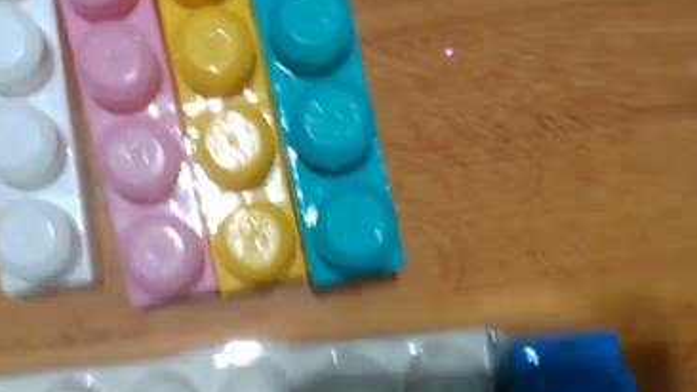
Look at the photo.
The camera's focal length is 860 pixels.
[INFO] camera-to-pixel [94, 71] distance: 27.9 cm
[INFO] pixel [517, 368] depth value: 27.0 cm
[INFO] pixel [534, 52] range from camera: 33.4 cm
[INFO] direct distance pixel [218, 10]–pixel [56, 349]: 13.4 cm
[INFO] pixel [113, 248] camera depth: 30.8 cm
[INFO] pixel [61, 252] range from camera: 27.3 cm
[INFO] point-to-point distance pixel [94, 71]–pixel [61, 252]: 6.0 cm
